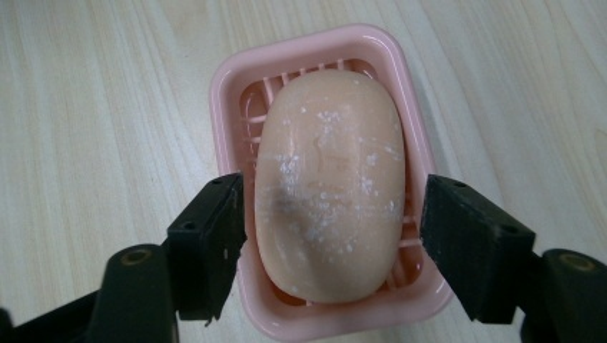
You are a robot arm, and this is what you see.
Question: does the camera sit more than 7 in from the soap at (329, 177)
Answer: no

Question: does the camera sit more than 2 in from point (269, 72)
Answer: yes

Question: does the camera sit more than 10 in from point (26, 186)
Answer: no

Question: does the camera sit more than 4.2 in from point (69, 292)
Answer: yes

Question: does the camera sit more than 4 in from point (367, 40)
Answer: yes

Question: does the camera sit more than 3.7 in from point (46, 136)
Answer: yes

